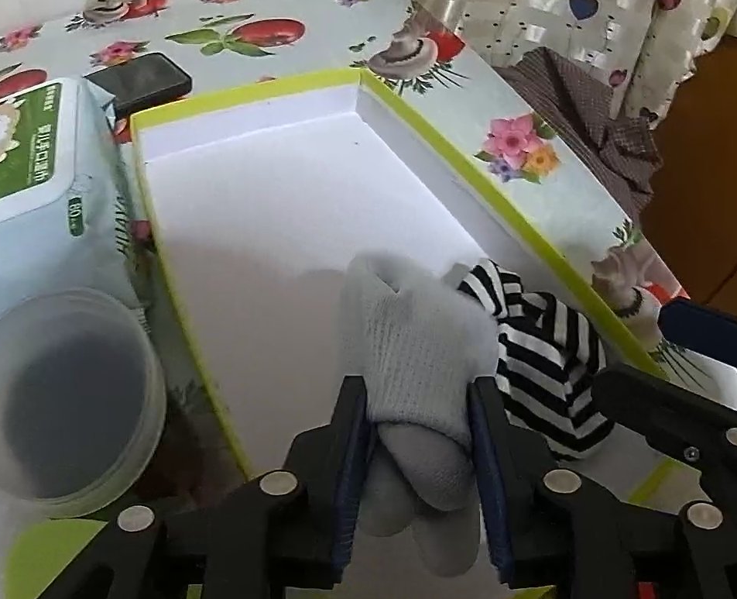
Prompt: How far apart, point to point, are pixel x=299, y=542 and pixel x=392, y=576?
A) 436 millimeters B) 91 millimeters C) 153 millimeters D) 258 millimeters
Response: B

Prompt: How far apart, point to point, are pixel x=59, y=134 and pixel x=47, y=125?
Response: 12 millimeters

Prompt: How far apart, point to point, are pixel x=472, y=122 and pixel x=104, y=70?
A) 516 millimeters B) 290 millimeters
Response: B

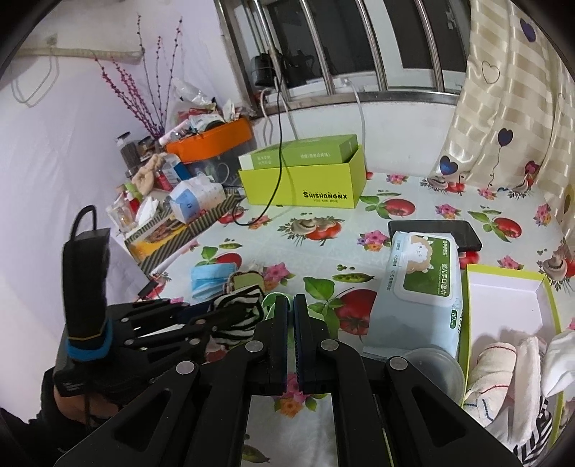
Prompt: How far apart, point to point, are pixel x=208, y=318 and pixel x=231, y=100?
A) 352 millimeters B) 710 millimeters C) 1431 millimeters
Response: B

Prompt: How far apart, point to point, are pixel x=170, y=383 and pixel x=436, y=225?
A) 396 millimeters B) 207 millimeters C) 108 millimeters
Response: A

Prompt: How far apart, point to point, are pixel x=422, y=209 and pixel x=147, y=147?
A) 2250 millimeters B) 561 millimeters C) 1124 millimeters D) 280 millimeters
Response: C

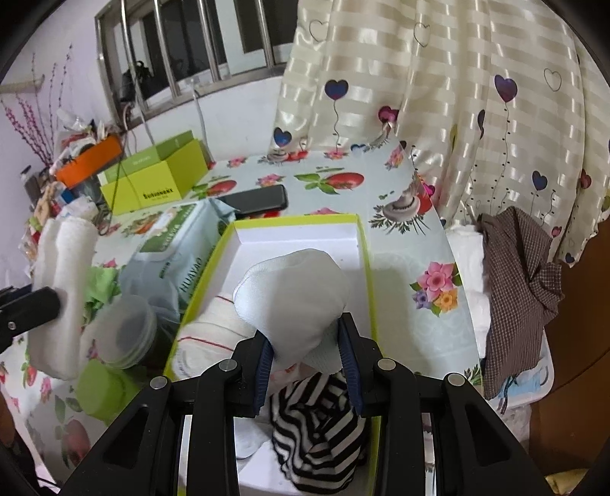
Prompt: How far apart, point to point, are pixel x=247, y=301 and pixel x=248, y=387?
A) 95 millimeters B) 43 millimeters C) 457 millimeters D) 208 millimeters
Response: B

Prompt: How far apart, point to point, are pixel x=415, y=418 and pixel x=297, y=214?
A) 302 millimeters B) 657 millimeters
Response: A

Prompt: How far apart, point to point, are pixel x=452, y=88 and pixel x=325, y=372?
A) 527 millimeters B) 346 millimeters
Response: A

